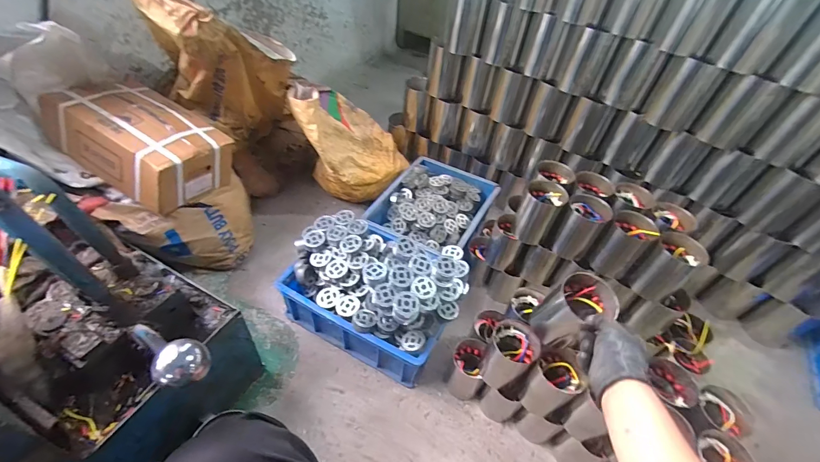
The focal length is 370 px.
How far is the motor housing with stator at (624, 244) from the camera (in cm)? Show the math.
Edges: (592, 270), (646, 216)
Physical span ~ 17.9 cm
Span in the image = sqrt((646 - 592)**2 + (270 - 216)**2) = 76 px
Depth = focal length * physical span / span in the image = 370 * 17.9 / 76 = 87.1 cm
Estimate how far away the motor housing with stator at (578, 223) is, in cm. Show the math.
Edges: (595, 197), (569, 260)
Physical span ~ 16.4 cm
Span in the image = sqrt((595 - 569)**2 + (260 - 197)**2) = 68 px
Depth = focal length * physical span / span in the image = 370 * 16.4 / 68 = 89.2 cm
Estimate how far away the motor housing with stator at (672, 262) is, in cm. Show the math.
Edges: (693, 238), (644, 298)
Physical span ~ 17.0 cm
Span in the image = sqrt((693 - 644)**2 + (298 - 238)**2) = 77 px
Depth = focal length * physical span / span in the image = 370 * 17.0 / 77 = 81.7 cm
